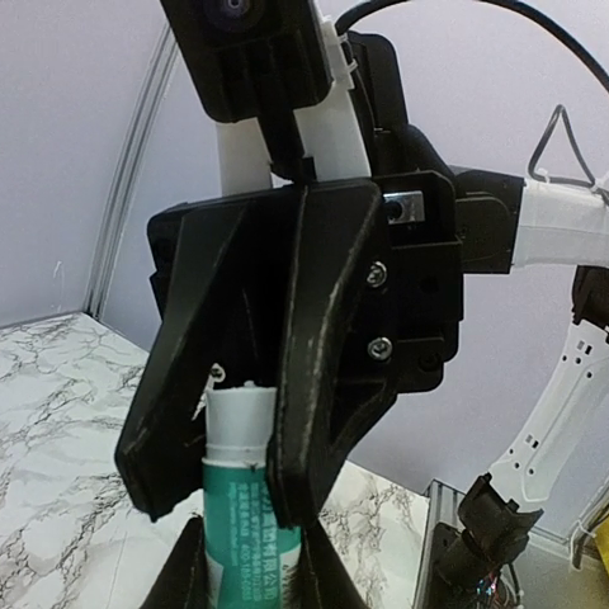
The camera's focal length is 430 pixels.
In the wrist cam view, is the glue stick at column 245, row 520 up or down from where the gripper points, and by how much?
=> 2.5 cm up
